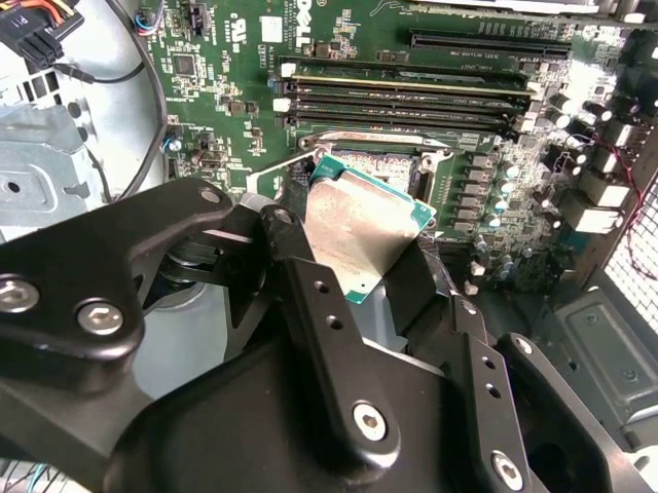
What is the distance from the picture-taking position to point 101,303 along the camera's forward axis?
6.6cm

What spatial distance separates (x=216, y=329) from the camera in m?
0.291

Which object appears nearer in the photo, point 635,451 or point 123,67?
point 635,451

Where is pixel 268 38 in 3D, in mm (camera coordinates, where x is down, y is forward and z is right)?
(-119, 234, -34)

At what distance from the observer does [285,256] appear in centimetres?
10.0

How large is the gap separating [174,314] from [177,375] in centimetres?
5.6

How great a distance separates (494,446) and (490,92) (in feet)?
0.744

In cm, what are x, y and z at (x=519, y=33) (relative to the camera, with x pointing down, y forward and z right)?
(-12.0, 22.8, 10.9)

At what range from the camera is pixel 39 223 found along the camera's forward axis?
0.700 ft

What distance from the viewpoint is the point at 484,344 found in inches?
3.86

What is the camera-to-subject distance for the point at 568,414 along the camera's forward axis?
0.091 meters

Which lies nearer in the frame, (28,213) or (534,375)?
(534,375)

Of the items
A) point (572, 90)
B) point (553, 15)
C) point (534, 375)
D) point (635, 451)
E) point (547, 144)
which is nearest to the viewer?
point (534, 375)

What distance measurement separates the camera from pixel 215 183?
28.9cm

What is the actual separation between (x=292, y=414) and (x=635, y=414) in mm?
234

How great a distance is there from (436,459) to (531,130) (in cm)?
24.9

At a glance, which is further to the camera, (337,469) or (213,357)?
(213,357)

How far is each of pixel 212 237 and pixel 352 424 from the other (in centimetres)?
6.4

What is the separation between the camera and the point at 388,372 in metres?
0.081

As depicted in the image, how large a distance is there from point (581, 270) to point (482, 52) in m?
0.175

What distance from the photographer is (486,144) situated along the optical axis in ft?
0.877

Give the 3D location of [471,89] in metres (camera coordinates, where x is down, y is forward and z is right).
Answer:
(-0.093, 0.243, 0.086)

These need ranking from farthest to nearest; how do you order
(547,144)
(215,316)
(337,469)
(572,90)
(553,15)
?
(215,316) > (547,144) > (572,90) > (553,15) > (337,469)
